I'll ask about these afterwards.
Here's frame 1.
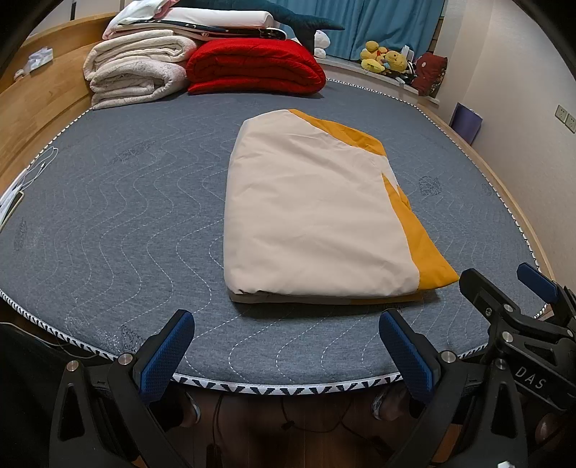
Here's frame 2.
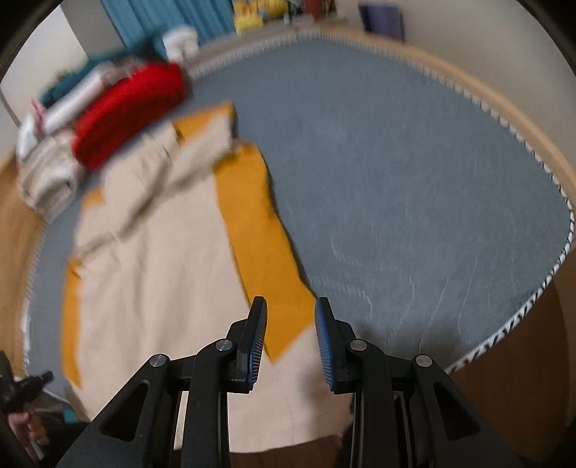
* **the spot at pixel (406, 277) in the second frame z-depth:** 21.9 cm
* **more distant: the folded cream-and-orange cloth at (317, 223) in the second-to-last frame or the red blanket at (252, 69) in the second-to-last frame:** The red blanket
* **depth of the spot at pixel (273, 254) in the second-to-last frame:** 21.8 cm
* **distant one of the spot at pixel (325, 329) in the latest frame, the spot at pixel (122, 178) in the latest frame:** The spot at pixel (122, 178) in the latest frame
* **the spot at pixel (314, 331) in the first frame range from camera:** 24.6 cm
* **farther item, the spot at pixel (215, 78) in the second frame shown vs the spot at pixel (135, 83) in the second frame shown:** The spot at pixel (215, 78) in the second frame shown
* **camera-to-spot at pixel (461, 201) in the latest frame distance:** 23.7 cm
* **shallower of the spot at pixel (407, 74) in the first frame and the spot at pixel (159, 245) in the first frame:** The spot at pixel (159, 245) in the first frame
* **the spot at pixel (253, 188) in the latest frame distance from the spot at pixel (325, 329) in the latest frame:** 25.8 cm
